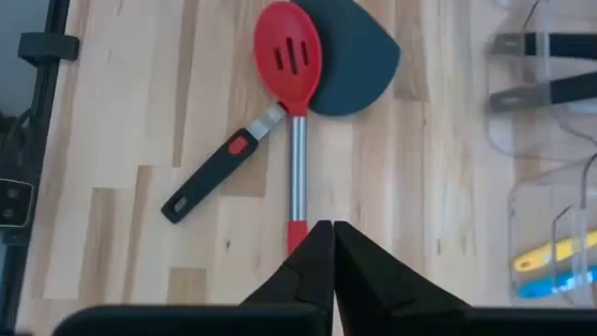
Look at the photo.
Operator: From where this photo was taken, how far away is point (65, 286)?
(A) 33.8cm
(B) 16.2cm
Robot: (A)
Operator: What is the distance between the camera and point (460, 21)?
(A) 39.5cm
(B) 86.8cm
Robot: (A)
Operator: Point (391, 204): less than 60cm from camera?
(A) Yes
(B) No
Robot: (A)
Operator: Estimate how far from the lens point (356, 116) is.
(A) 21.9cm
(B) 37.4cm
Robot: (B)
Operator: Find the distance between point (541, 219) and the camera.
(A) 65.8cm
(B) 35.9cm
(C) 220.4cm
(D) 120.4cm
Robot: (B)
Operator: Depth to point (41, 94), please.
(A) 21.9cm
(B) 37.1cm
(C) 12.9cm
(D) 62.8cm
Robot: (B)
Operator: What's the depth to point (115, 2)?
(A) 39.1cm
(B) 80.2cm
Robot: (A)
